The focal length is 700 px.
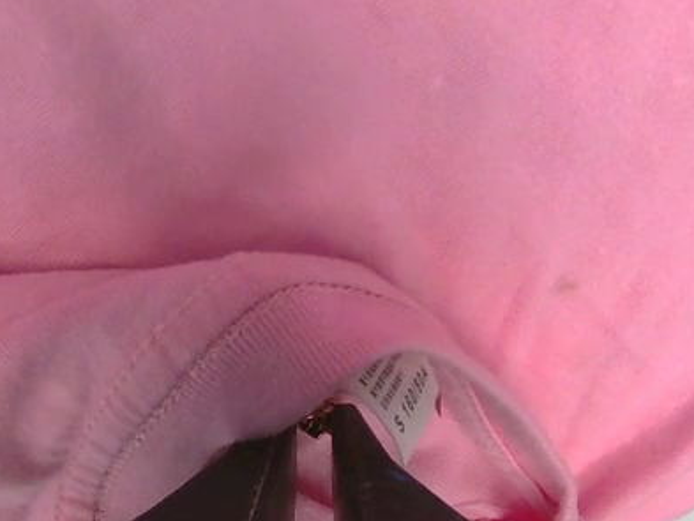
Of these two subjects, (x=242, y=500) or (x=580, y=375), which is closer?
(x=242, y=500)

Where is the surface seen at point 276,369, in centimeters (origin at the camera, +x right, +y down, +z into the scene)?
(-1.0, 1.6, 9.8)

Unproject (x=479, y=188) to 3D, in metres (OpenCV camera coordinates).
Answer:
(0.023, -0.012, 0.124)

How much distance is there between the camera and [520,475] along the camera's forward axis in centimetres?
15.0

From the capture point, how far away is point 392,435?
0.115m

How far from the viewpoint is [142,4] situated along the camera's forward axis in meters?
0.100

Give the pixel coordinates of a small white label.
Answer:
[398, 400]

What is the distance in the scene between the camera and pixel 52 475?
0.111 metres

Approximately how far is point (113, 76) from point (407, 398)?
0.070 metres

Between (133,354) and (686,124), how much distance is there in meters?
0.099

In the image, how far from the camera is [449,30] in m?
0.108

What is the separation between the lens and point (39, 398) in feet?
0.329

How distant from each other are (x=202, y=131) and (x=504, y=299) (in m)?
0.067

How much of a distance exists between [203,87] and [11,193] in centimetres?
3.7

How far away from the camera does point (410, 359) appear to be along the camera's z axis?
122mm

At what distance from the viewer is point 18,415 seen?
100 mm

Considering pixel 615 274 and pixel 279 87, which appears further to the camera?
pixel 615 274
